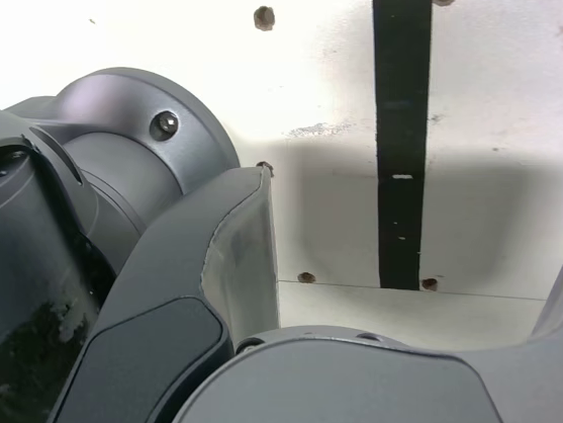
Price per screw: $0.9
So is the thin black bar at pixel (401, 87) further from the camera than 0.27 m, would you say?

no

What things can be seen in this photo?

Grey robot gripper parts, a white surface with small holes in it, and a black strip.

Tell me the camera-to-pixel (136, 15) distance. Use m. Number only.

0.160

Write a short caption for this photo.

A grey robot gripper hovers over a scuffed white surface marked with a black strip.

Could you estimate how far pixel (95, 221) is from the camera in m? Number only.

0.128

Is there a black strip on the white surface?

Yes, there is.

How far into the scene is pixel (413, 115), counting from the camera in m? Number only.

0.160

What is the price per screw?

$0.9

